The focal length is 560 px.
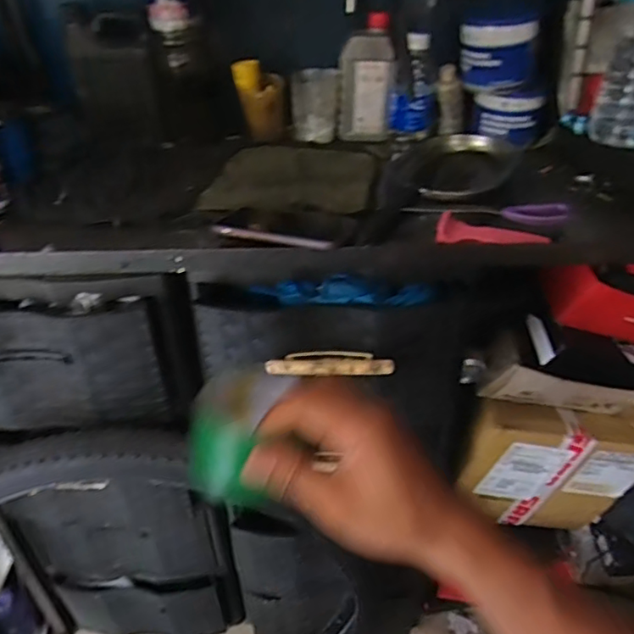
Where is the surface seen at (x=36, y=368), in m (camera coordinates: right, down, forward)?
(-0.336, 0.061, 0.677)

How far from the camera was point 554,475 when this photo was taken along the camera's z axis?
2.941ft

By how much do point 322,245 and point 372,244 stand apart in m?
0.062

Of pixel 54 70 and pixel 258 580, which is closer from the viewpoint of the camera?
pixel 54 70

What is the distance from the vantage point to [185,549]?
0.930 meters

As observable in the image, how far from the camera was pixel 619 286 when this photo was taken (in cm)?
77.7

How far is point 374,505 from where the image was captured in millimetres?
332

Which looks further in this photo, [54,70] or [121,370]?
[54,70]

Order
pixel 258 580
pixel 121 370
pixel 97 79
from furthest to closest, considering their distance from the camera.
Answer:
pixel 258 580 > pixel 97 79 > pixel 121 370

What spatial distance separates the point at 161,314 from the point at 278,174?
269mm

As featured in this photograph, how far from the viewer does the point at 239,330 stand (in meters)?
0.628

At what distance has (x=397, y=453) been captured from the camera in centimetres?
34.0

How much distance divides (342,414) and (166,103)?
0.658 m

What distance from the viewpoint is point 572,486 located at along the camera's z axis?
36.45 inches

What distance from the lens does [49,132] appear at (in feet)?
2.761

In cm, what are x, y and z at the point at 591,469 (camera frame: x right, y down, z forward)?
(42.8, 23.7, 88.1)

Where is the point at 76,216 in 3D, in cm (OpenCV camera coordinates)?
(-29.5, -12.4, 69.4)

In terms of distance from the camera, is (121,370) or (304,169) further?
(304,169)

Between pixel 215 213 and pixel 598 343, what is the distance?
0.565 metres

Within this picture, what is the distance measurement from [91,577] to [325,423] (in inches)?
33.90

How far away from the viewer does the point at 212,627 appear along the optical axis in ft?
3.561

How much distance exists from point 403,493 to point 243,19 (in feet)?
2.370

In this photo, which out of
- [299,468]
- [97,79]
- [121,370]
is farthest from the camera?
[97,79]
